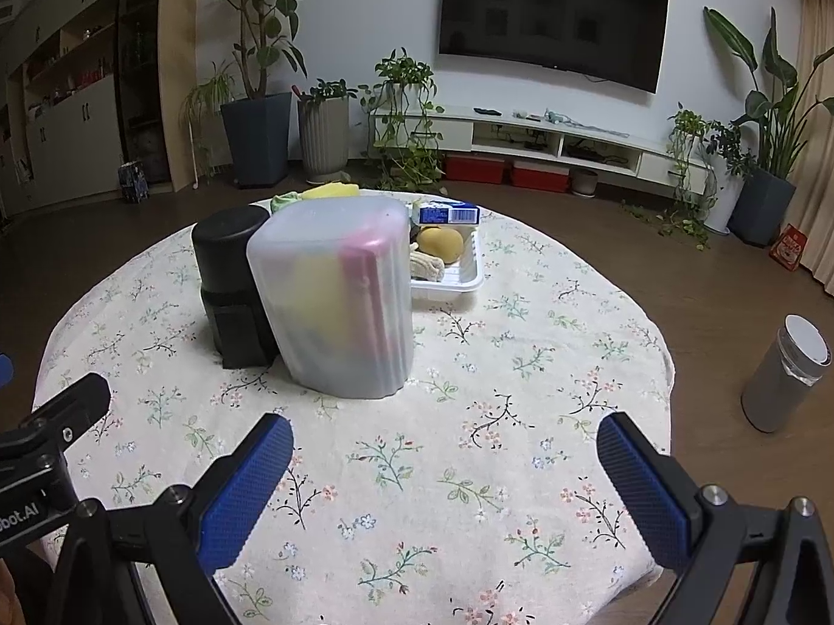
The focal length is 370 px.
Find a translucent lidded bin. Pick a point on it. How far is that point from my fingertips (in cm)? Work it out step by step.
Where the fingertips would meet: pixel (446, 413), depth ≈ 12.9 cm
Translucent lidded bin: pixel (336, 295), depth ≈ 22.3 cm
Ahead = object depth − fingertip depth = 22.3 − 12.9 = 9.4 cm
Right of the fingertips ≈ -6.7 cm
Down from the fingertips ≈ -4.6 cm
Straight-line distance = √(ahead² + right² + down²) = √(9.4² + (-6.7)² + (-4.6)²) = 12.4 cm
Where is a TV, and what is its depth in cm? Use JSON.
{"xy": [555, 15], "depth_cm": 153.2}
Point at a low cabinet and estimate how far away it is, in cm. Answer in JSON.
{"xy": [564, 143], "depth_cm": 187.7}
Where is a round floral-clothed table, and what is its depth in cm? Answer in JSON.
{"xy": [503, 472], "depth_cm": 22.9}
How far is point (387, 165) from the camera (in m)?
1.886
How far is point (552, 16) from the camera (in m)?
1.538
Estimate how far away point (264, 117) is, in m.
1.612
